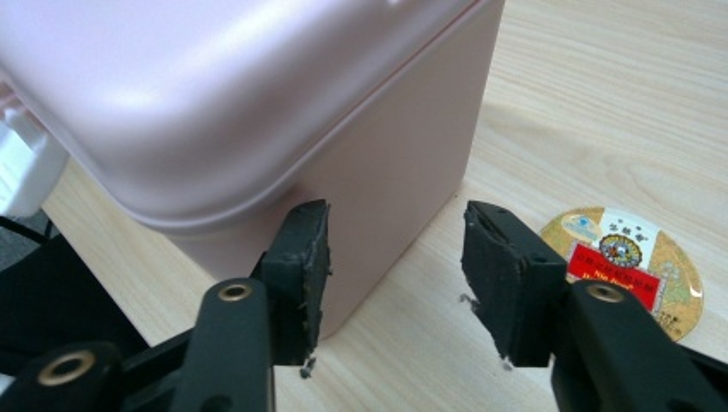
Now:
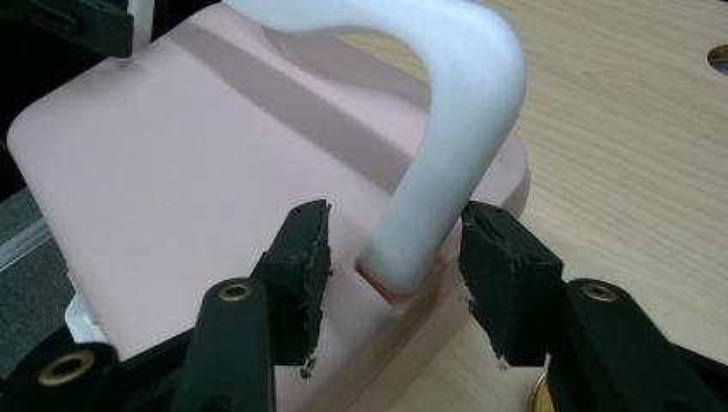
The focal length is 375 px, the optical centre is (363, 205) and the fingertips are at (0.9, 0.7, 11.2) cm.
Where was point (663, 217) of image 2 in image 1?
[637, 99]
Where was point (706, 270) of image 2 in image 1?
[684, 140]
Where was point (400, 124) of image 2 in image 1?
out of view
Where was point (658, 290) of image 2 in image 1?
[641, 161]
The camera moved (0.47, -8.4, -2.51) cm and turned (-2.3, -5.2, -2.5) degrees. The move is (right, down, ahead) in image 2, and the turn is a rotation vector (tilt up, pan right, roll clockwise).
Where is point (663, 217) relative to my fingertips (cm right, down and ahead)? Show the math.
In image 1: (637, 99)
Lens distortion: small
Without the rotation = (637, 99) rotated by (2.3, 5.2, 2.5) degrees = (702, 88)
Shift in y = 88 - 217 = -129 px
Pixels from centre = 88 - 205 = -117 px
Depth = (focal length × move down - pixels from centre × move ahead) / shift = (375 × (-8.4) - (-117) × (-2.51)) / (-129) = (-3150 - 293.67) / (-129) = -3443.67 / (-129) = 26.7 cm
Right of the camera ≈ 21.7 cm
Down from the camera ≈ 0.8 cm
From the fingertips = (right, down, depth) - fingertips = (21.7, 0.8, 26.7) - (0.9, 0.7, 11.2) = (20.8, 0.1, 15.5) cm
Between the fingers? no
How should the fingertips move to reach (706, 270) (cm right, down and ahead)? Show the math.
In image 1: (684, 140)
Lens distortion: small
Without the rotation = (684, 140) rotated by (2.3, 5.2, 2.5) degrees = (754, 134)
Shift in y = 134 - 270 = -136 px
Pixels from centre = 134 - 205 = -71 px
Depth = (focal length × move down - pixels from centre × move ahead) / shift = (375 × (-8.4) - (-71) × (-2.51)) / (-136) = (-3150 - 178.21) / (-136) = -3328.21 / (-136) = 24.5 cm
Right of the camera ≈ 22.7 cm
Down from the camera ≈ 4.3 cm
From the fingertips = (right, down, depth) - fingertips = (22.7, 4.3, 24.5) - (0.9, 0.7, 11.2) = (21.8, 3.6, 13.3) cm
Between the fingers? no
